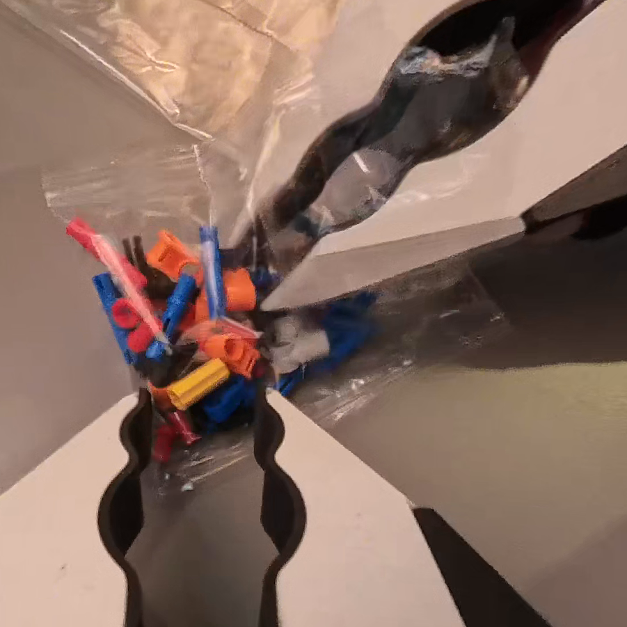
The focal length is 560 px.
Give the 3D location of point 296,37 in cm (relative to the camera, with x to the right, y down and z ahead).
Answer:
(-1.0, -8.8, 22.3)

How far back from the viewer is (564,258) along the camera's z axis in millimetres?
224

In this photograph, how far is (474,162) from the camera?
0.450ft

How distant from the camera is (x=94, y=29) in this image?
19.8 centimetres

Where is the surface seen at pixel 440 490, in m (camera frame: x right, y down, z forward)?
(0.037, 0.054, 0.170)

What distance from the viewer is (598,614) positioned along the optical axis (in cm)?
17.0

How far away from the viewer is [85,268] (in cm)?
16.1

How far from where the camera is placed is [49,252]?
6.29 inches

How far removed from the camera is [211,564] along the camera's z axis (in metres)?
0.136

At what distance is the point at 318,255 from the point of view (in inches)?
5.74

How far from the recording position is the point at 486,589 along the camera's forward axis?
77 mm
